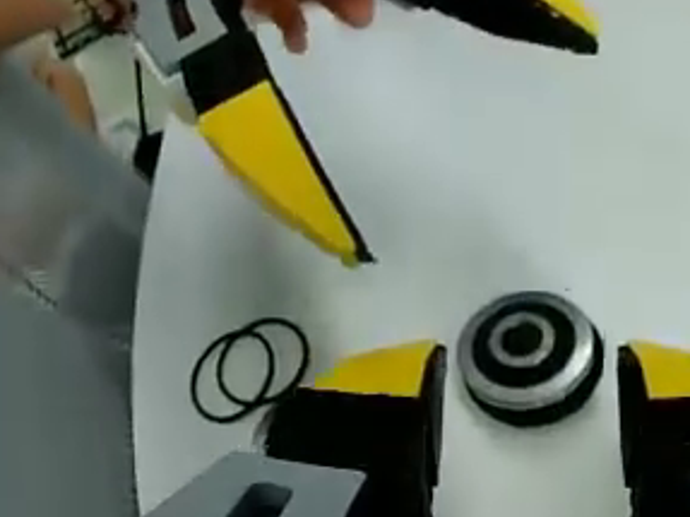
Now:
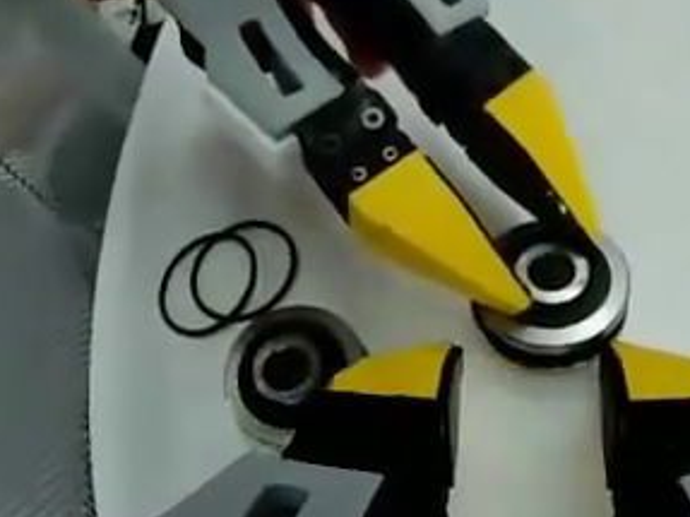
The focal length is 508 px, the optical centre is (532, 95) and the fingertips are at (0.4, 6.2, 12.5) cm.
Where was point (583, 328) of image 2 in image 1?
[554, 383]
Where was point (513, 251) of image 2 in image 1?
[488, 323]
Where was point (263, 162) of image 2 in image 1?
[273, 266]
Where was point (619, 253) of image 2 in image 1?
[586, 315]
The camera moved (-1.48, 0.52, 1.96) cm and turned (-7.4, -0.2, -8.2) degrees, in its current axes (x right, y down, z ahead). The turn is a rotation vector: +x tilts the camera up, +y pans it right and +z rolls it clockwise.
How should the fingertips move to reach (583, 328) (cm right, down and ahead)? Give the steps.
Match in image 1: (554, 383)
Lens distortion: too large to triangulate
Depth ≈ 11.6 cm
Right of the camera ≈ 1.3 cm
Down from the camera ≈ 5.8 cm
From the fingertips = (right, down, depth) − fingertips = (1.3, 5.8, 11.6) − (0.4, 6.2, 12.5) = (0.9, -0.4, -0.9) cm
Between the fingers? yes
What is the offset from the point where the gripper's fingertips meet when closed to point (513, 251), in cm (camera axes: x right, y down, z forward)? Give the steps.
Match in image 1: (488, 323)
Lens distortion: too large to triangulate
Depth ≈ 13.3 cm
Right of the camera = (x − centre x) × depth / focal length = (513 − 532) × 13.3 / 508 = -0.5 cm
Down from the camera = (y − centre y) × depth / focal length = (251 − 95) × 13.3 / 508 = 4.1 cm
From the fingertips = (right, down, depth) − fingertips = (-0.5, 4.1, 13.3) − (0.4, 6.2, 12.5) = (-0.9, -2.1, 0.8) cm
Between the fingers? no
